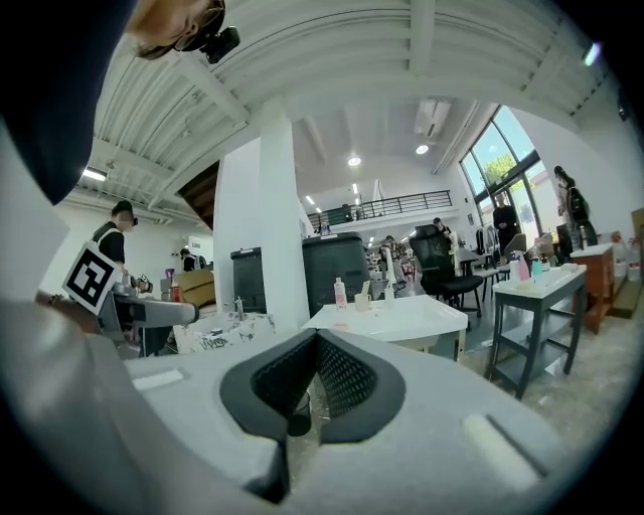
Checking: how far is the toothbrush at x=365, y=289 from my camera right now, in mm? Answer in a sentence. The toothbrush at x=365, y=289 is at a depth of 842mm.
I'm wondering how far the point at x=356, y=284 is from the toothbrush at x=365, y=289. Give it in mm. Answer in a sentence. The Euclidean distance from the toothbrush at x=365, y=289 to the point at x=356, y=284 measures 286mm.
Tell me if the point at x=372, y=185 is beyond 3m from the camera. Yes
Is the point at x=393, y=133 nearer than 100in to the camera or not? No
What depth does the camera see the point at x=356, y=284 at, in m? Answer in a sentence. From where the picture was taken, the point at x=356, y=284 is about 1.126m away.
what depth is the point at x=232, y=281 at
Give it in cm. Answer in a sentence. Looking through the camera, the point at x=232, y=281 is about 144.9cm away.
